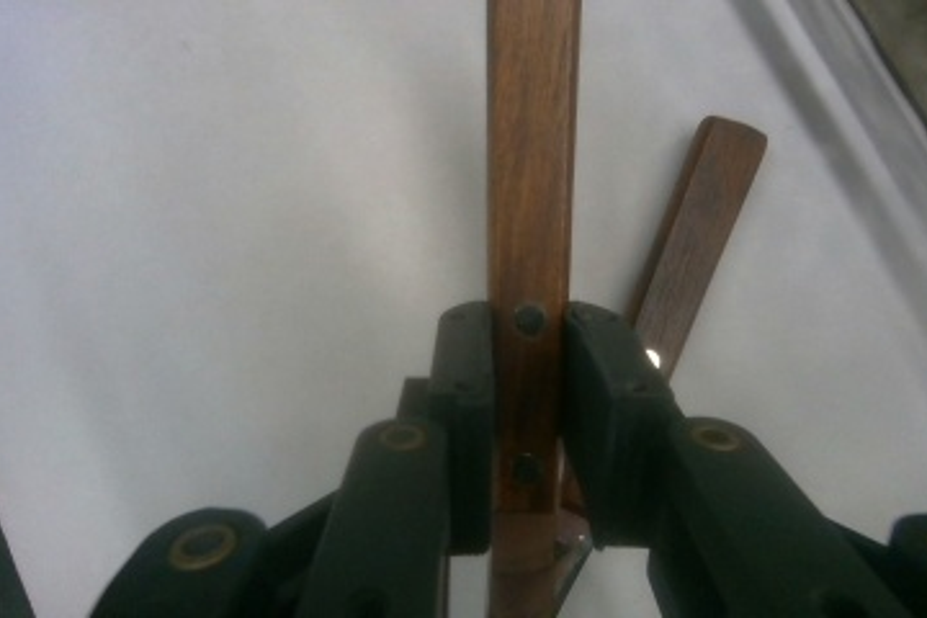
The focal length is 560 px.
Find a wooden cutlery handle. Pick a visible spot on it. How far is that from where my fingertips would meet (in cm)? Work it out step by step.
Where the fingertips would meet: pixel (522, 341), depth ~ 11.2 cm
Wooden cutlery handle: pixel (531, 194), depth ~ 8.1 cm
Ahead = object depth - fingertip depth = 8.1 - 11.2 = -3.1 cm
Right of the fingertips ~ -0.1 cm
Down from the fingertips ~ -2.3 cm
Total distance = sqrt(ahead**2 + right**2 + down**2) = sqrt((-3.1)**2 + (-0.1)**2 + (-2.3)**2) = 3.9 cm
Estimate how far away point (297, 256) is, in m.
0.14
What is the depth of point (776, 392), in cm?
13.4
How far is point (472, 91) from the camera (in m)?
0.14
